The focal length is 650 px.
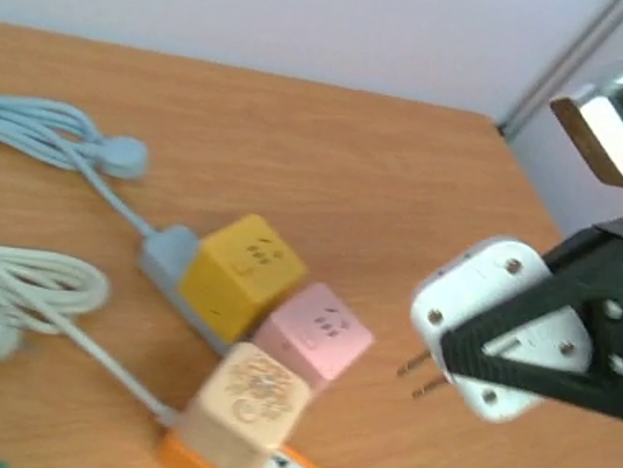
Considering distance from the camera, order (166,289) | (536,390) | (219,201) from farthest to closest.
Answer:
(219,201), (166,289), (536,390)

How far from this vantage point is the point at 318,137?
0.725 metres

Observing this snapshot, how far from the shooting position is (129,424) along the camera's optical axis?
425 millimetres

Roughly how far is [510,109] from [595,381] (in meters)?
0.814

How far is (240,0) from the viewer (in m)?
0.678

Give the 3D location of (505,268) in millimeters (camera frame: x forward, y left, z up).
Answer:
(241, -74, -13)

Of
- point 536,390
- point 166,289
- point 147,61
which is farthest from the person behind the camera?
point 147,61

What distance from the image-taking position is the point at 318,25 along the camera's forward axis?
73.5cm

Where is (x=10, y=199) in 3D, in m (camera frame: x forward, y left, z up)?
(0.495, 0.223, 0.025)

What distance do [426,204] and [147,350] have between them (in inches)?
15.49

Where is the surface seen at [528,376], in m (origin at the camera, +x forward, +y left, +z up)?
(0.237, -0.083, -0.055)

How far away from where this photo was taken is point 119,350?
0.455 metres

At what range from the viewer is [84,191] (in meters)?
0.530

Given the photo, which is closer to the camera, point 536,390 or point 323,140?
point 536,390

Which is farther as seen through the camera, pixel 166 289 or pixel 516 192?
pixel 516 192

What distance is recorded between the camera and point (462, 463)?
528 millimetres

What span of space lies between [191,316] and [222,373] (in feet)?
0.389

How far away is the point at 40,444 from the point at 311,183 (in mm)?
370

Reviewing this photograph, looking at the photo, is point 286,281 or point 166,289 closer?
point 286,281

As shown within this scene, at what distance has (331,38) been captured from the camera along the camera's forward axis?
0.757 m

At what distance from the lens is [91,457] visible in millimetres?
400

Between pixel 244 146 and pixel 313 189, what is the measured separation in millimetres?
81

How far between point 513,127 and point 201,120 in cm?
53.5
